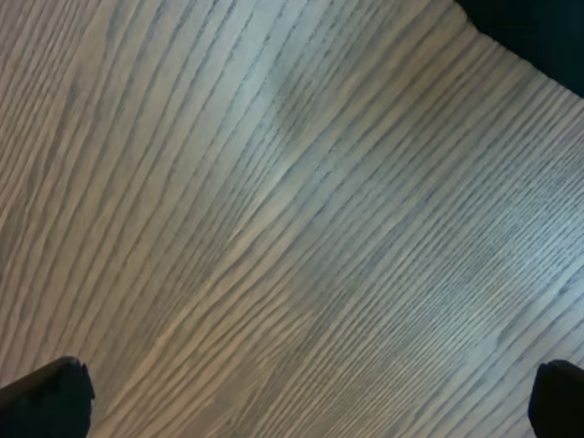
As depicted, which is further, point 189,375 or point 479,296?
point 189,375

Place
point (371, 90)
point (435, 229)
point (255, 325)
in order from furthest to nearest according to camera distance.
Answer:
point (255, 325)
point (435, 229)
point (371, 90)

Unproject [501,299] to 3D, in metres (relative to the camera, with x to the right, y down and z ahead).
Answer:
(0.125, 0.048, 0.278)

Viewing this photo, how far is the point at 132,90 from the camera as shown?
0.260m

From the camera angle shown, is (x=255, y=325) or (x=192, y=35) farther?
(x=255, y=325)

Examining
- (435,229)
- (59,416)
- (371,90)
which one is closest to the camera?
(59,416)

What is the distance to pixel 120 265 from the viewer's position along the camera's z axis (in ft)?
0.995

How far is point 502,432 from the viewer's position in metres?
0.314

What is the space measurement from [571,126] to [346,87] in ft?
0.388

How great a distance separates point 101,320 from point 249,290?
0.344 ft

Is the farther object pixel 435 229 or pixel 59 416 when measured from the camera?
pixel 435 229

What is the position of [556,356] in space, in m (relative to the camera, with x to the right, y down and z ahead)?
(0.164, 0.085, 0.288)

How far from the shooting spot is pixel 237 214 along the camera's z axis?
280mm

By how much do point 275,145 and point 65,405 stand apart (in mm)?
192

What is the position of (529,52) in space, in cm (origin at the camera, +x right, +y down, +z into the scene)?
(11.6, -8.2, 22.5)

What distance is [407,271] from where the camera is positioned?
0.918 ft

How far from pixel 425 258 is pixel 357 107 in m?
0.096

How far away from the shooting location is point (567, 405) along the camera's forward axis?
0.082 m

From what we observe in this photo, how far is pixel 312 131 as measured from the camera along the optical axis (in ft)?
0.841

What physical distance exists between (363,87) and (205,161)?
9.7 centimetres

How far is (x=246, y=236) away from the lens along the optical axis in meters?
0.285

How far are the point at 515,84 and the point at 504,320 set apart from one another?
0.457ft

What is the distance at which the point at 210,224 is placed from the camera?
285 millimetres
